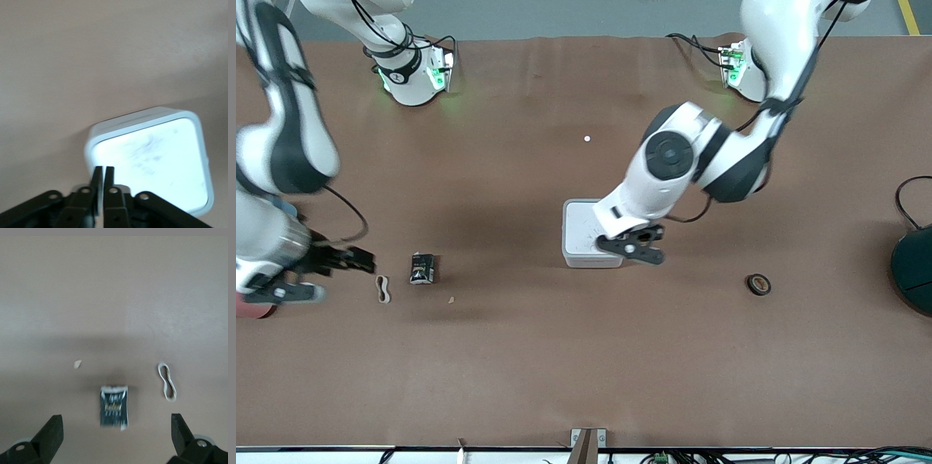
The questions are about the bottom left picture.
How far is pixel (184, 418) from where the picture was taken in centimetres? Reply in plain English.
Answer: The estimated depth of pixel (184, 418) from the camera is 35.7 centimeters.
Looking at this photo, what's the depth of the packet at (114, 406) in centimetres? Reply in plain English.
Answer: The estimated depth of the packet at (114, 406) from the camera is 35.1 centimeters.
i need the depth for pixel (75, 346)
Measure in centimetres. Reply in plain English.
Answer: The distance between the lens and pixel (75, 346) is 37.6 centimeters.
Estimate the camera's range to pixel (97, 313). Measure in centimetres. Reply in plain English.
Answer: Looking through the camera, pixel (97, 313) is about 36.2 centimeters away.
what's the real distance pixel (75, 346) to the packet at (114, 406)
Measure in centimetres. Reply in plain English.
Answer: Pixel (75, 346) and the packet at (114, 406) are 14.0 centimeters apart.
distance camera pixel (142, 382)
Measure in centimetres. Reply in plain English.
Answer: From the lens, pixel (142, 382) is about 36.3 centimeters away.
